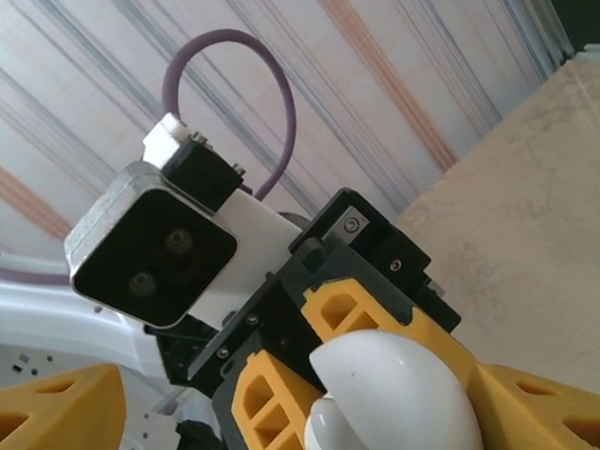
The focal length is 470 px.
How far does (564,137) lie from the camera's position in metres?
0.63

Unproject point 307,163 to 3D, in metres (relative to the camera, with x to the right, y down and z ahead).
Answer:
(0.012, -0.100, 0.762)

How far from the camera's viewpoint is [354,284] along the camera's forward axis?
0.465ft

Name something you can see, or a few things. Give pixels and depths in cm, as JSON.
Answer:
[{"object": "lid", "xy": [402, 410], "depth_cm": 8.6}]

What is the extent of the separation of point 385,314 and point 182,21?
0.63m

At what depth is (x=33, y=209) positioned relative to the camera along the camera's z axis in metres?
0.68

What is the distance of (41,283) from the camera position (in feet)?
1.00

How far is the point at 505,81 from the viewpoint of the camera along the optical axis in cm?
79.9

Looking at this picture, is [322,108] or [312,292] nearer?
[312,292]

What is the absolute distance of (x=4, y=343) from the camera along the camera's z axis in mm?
320

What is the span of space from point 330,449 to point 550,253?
0.50 metres

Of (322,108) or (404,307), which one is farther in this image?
(322,108)

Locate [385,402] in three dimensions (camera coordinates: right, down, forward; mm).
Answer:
(16, 33, 88)

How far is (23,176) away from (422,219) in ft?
1.91

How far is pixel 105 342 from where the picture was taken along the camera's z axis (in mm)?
299

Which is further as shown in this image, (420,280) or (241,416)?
(420,280)

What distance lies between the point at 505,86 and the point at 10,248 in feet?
2.74

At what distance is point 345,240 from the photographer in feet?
0.60
